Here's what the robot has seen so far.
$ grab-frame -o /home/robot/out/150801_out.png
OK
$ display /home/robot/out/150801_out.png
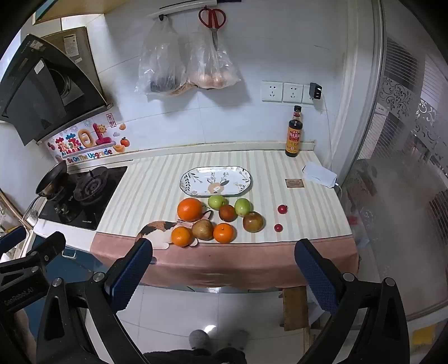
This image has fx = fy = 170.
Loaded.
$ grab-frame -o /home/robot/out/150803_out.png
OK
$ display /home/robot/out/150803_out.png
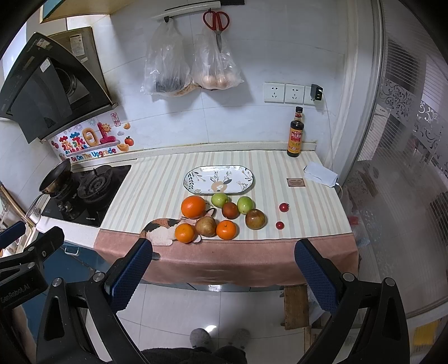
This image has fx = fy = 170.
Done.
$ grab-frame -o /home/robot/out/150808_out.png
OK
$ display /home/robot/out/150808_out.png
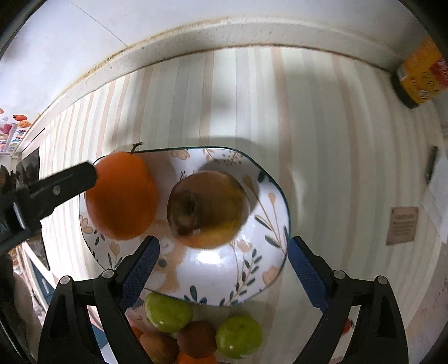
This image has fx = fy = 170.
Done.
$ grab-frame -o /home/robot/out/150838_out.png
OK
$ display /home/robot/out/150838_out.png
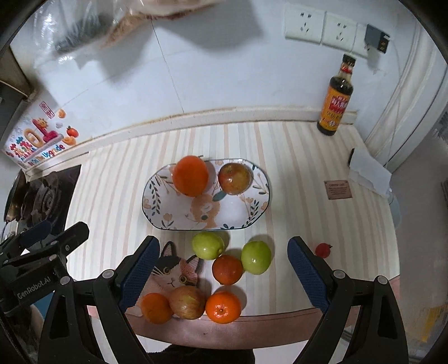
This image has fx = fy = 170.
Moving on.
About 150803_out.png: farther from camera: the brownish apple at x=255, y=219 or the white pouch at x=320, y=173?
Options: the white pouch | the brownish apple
the white pouch

